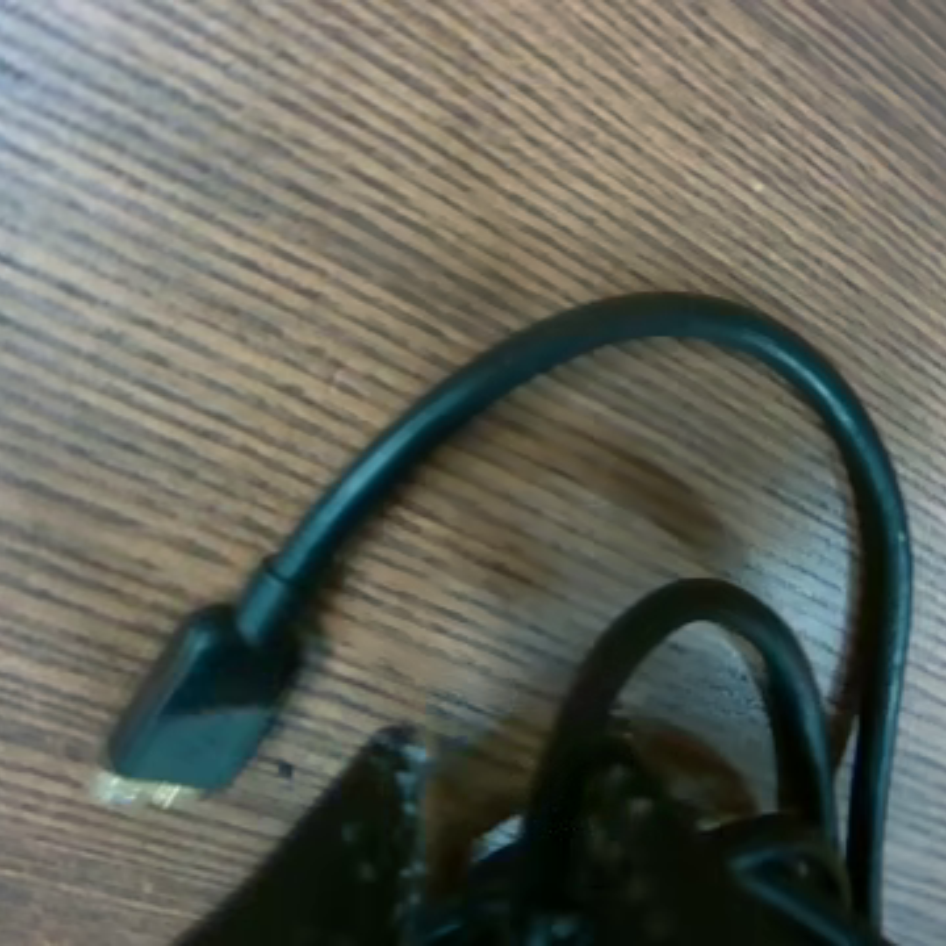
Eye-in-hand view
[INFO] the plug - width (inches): 0.6
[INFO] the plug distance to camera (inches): 4.0
